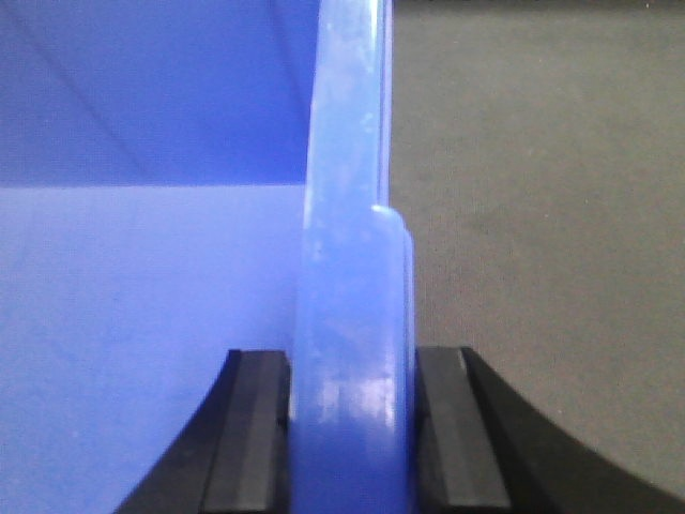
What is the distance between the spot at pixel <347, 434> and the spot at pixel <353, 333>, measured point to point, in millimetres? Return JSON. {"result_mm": 18}
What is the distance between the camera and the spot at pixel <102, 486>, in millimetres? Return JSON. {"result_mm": 252}
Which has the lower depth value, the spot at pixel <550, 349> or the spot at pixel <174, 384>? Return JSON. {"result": "spot at pixel <174, 384>"}
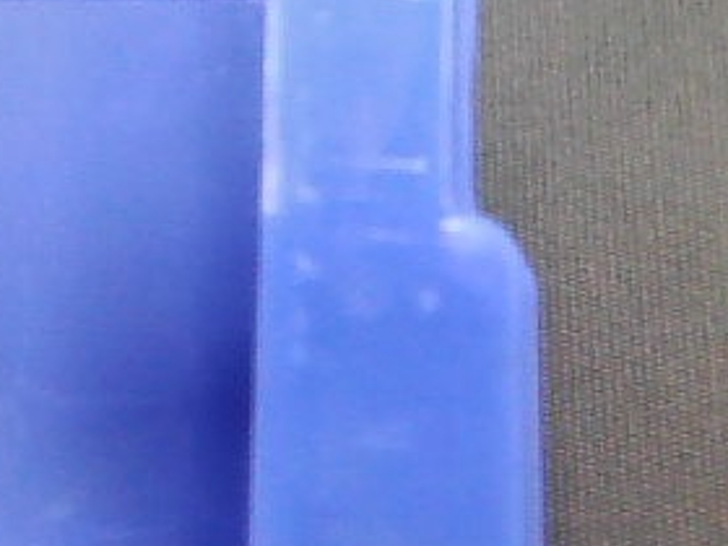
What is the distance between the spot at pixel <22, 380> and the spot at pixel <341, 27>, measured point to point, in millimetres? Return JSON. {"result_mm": 199}
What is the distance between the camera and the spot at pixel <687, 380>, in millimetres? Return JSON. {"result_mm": 306}
